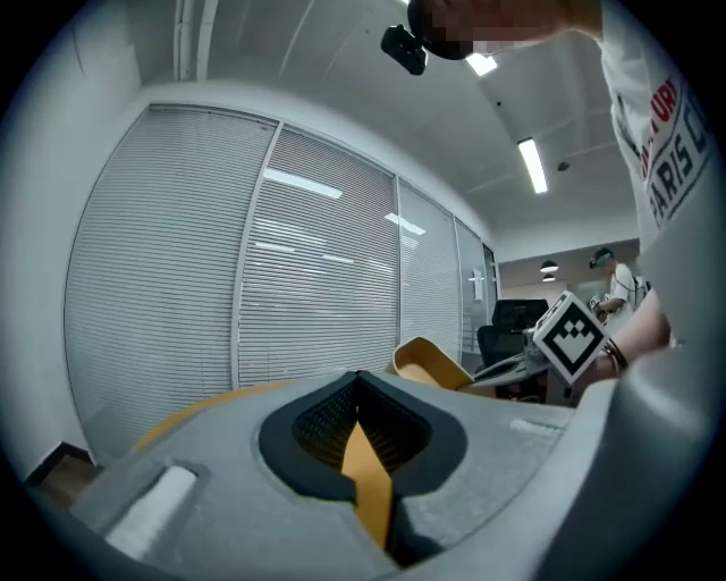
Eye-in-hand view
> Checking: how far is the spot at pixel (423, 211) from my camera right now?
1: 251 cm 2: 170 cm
2: 170 cm
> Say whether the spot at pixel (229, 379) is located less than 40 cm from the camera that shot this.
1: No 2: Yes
1: No
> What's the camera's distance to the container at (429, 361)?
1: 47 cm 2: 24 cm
2: 24 cm
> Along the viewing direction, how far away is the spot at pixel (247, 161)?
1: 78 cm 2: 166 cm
1: 78 cm
